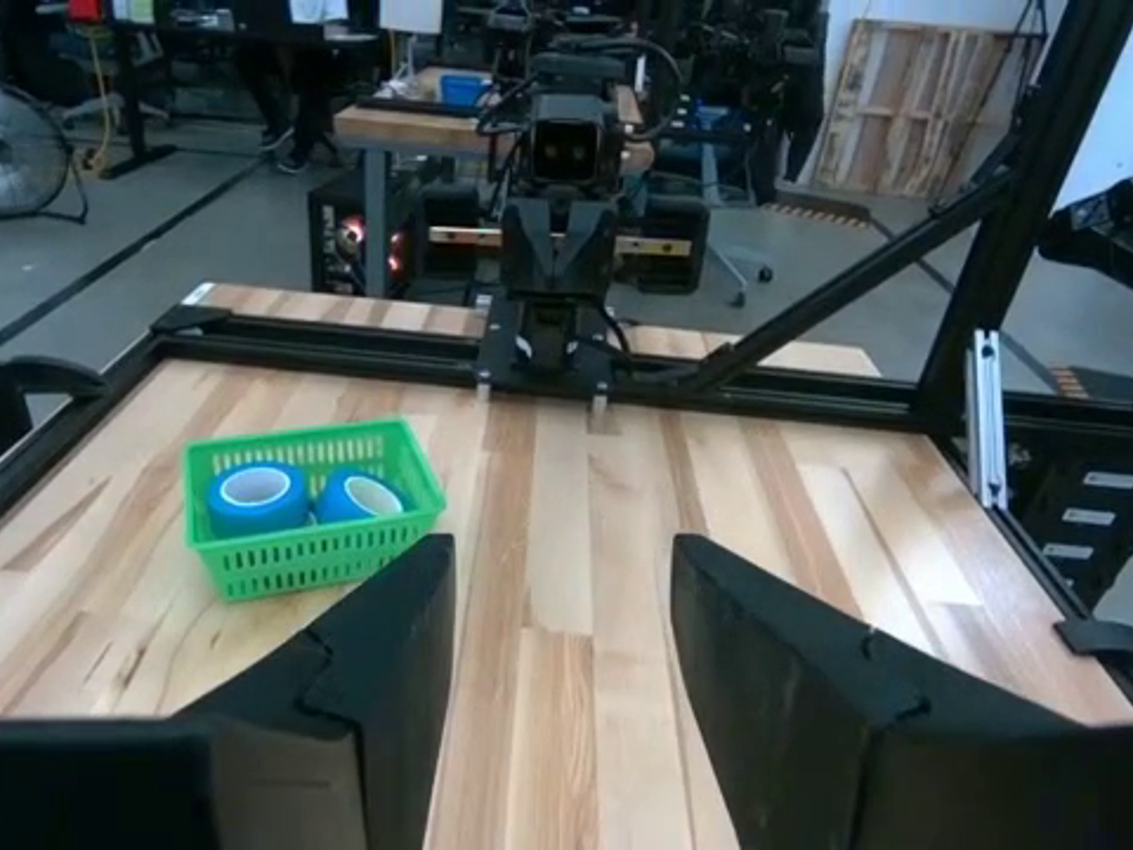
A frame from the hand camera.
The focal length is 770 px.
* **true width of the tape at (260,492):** 6.0 centimeters
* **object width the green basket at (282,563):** 15.3 centimeters
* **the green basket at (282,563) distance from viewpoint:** 45.5 centimeters
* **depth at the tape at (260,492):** 49.1 centimeters
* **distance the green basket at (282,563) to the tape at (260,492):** 5.8 centimeters
